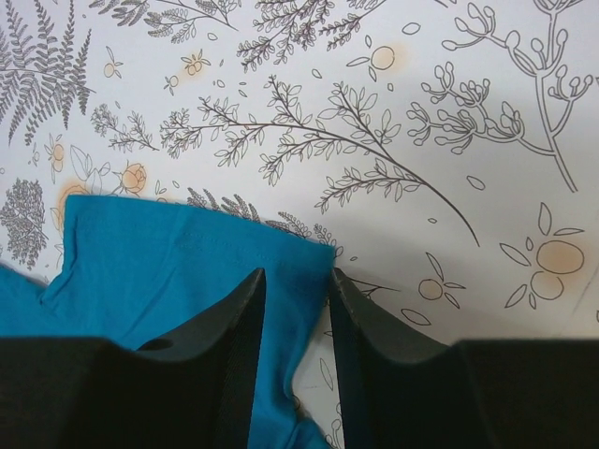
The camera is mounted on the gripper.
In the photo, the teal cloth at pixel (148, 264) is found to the left of the gripper.
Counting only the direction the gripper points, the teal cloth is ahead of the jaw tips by 3.1 centimeters.
